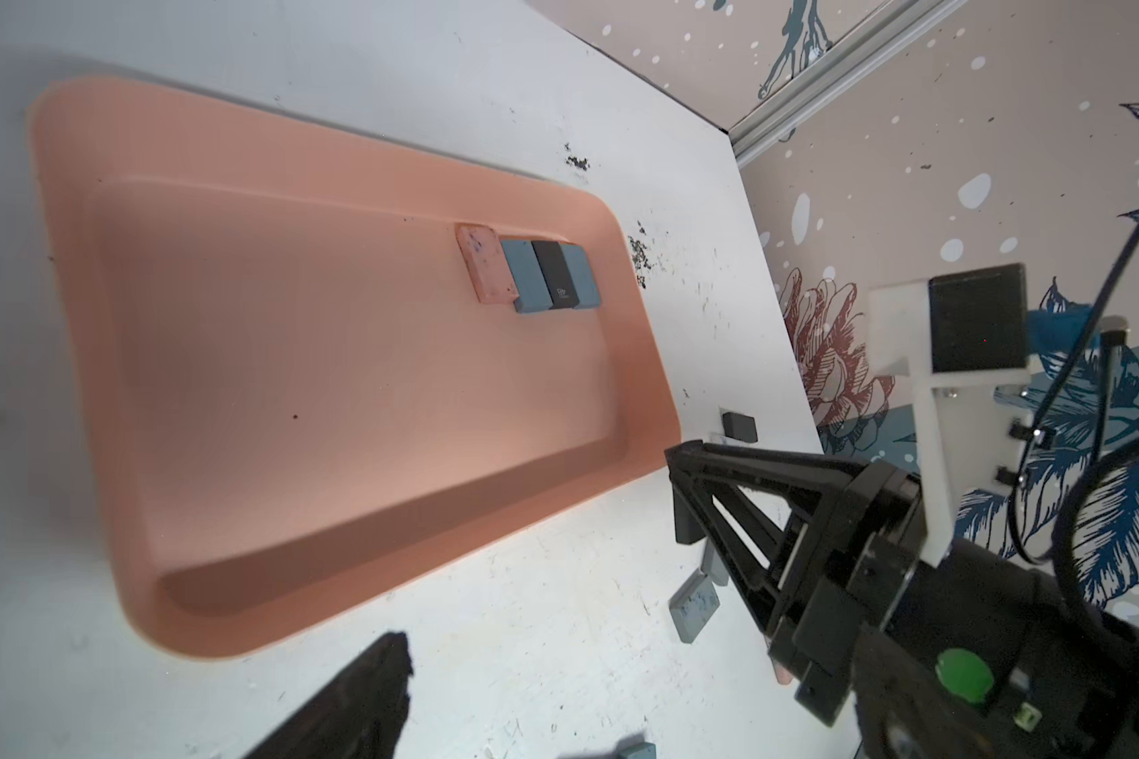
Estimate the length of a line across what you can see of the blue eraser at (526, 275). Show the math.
Real size ≈ 4.8 cm
Endpoints: (519, 240), (535, 312)
Size in pixels = √((535 - 519)² + (312 - 240)²) = 74 px
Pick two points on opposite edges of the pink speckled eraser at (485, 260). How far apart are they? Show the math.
Real size ≈ 4.8 cm
Endpoints: (473, 225), (500, 303)
Size in pixels = √((500 - 473)² + (303 - 225)²) = 83 px
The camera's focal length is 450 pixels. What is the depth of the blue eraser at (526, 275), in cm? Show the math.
Distance = focal length × real size / size in pixels = 450 × 4.8 / 74 = 29.2 cm
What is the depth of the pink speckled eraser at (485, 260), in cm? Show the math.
Distance = focal length × real size / size in pixels = 450 × 4.8 / 83 = 26.0 cm
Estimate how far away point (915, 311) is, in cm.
15.3
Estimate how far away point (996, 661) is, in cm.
13.9
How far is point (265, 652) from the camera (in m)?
0.172
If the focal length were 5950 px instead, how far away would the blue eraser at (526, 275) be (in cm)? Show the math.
Distance = focal length × real size / size in pixels = 5950 × 4.8 / 74 = 385.9 cm
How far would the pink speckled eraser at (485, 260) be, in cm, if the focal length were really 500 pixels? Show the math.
Distance = focal length × real size / size in pixels = 500 × 4.8 / 83 = 28.9 cm
